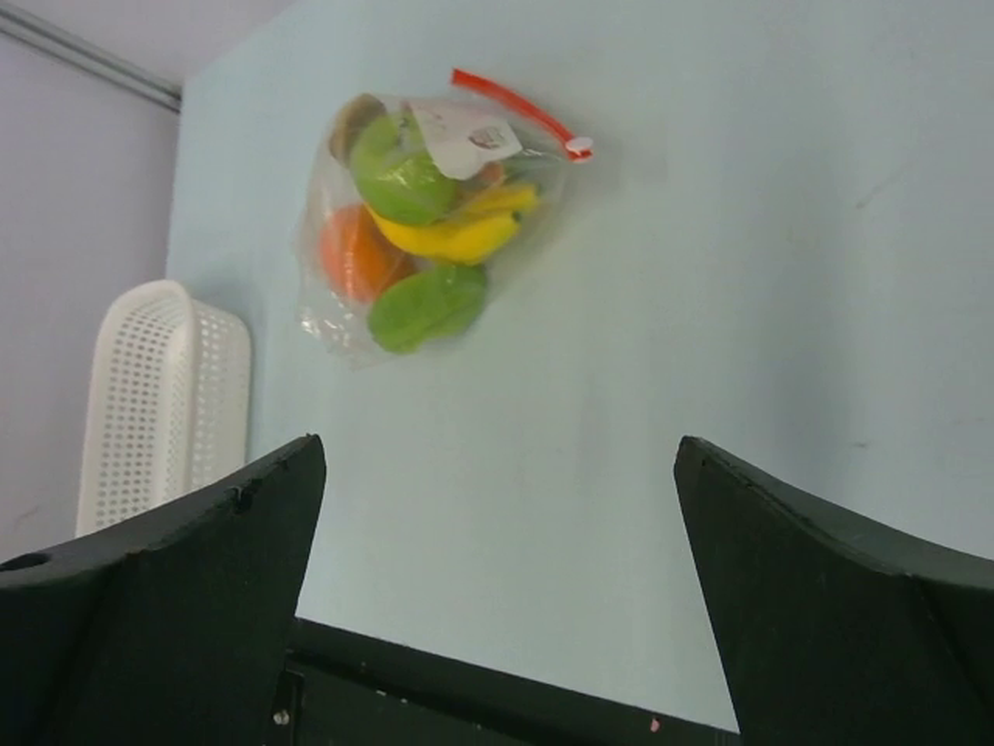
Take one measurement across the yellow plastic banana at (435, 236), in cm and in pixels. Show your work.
Physical span ≈ 9.4 cm
Opposite edges: (385, 236), (511, 238)
Span in pixels = √((511 − 385)² + (238 − 236)²) = 126 px
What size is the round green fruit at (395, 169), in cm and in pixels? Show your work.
Physical span ≈ 7.9 cm
Opposite edges: (368, 127), (429, 222)
Span in pixels = √((429 − 368)² + (222 − 127)²) = 113 px
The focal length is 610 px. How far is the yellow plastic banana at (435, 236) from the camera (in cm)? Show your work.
Depth = focal length × physical span ÷ span in pixels = 610 × 9.4 ÷ 126 = 45.5 cm
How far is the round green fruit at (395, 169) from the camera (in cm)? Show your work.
Depth = focal length × physical span ÷ span in pixels = 610 × 7.9 ÷ 113 = 42.6 cm
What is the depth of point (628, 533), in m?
0.41
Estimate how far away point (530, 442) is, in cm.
46.0
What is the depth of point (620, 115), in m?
0.45
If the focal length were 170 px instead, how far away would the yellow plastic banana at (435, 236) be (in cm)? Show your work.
Depth = focal length × physical span ÷ span in pixels = 170 × 9.4 ÷ 126 = 12.7 cm
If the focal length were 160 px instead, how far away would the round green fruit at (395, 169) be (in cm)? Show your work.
Depth = focal length × physical span ÷ span in pixels = 160 × 7.9 ÷ 113 = 11.2 cm
